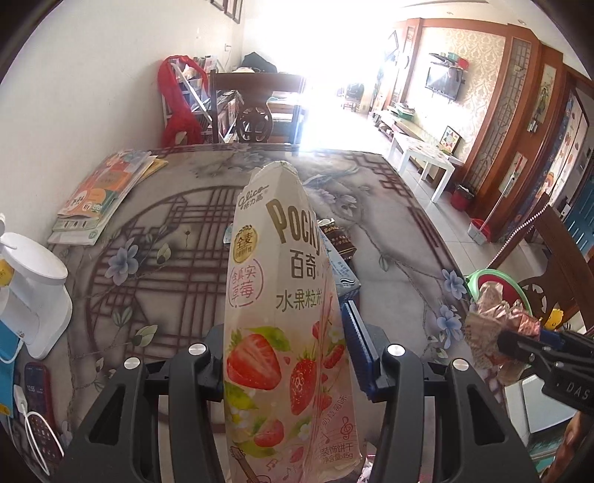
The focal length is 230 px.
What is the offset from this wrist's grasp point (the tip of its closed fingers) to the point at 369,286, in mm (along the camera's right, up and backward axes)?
(106, -18, -191)

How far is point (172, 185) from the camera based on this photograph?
0.436 metres

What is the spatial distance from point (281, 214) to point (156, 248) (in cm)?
32.9

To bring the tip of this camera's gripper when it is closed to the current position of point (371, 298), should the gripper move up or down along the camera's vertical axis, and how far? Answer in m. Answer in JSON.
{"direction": "down", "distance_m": 0.034}

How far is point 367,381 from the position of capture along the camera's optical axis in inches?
2.73

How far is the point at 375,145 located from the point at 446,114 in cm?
115.7

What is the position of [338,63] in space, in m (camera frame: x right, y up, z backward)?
(0.843, 3.814, -3.451)

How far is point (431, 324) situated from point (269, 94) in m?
0.965

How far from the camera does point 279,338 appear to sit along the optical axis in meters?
0.068

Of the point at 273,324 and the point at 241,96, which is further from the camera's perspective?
the point at 241,96

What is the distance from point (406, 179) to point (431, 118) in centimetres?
135.4

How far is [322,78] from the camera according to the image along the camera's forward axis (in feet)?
12.302

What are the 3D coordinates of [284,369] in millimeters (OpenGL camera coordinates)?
(-4, -38, -66)

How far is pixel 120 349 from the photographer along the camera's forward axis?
20.7cm

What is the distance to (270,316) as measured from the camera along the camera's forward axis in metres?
0.068

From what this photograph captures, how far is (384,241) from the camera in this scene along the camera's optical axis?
38.9 centimetres

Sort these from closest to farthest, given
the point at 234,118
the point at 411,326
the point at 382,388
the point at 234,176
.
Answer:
the point at 382,388 → the point at 411,326 → the point at 234,176 → the point at 234,118

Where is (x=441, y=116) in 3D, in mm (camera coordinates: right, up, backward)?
(1954, 1799, -2228)

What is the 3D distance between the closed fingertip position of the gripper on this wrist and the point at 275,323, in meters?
0.064

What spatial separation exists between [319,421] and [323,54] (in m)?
5.193

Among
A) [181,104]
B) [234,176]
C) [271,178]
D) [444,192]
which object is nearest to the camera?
[271,178]

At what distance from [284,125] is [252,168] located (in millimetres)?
1607

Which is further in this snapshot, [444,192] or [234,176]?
[444,192]

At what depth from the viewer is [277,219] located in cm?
7.9

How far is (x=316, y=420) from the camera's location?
0.273ft

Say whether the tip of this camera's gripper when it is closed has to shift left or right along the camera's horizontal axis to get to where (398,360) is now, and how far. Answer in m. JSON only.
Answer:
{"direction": "right", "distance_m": 0.037}

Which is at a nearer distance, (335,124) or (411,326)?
(411,326)
